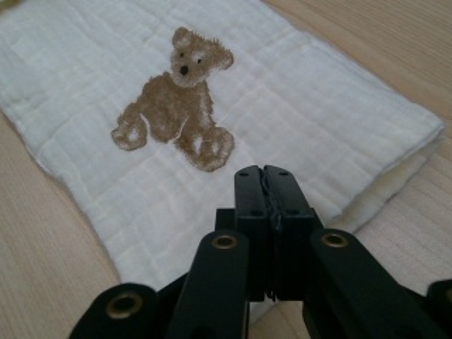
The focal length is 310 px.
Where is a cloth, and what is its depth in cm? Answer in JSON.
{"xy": [290, 106], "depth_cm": 15.2}
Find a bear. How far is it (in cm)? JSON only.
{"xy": [177, 106], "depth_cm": 16.2}
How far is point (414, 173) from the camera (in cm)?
13.5
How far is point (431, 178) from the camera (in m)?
0.134
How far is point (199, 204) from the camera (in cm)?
13.7
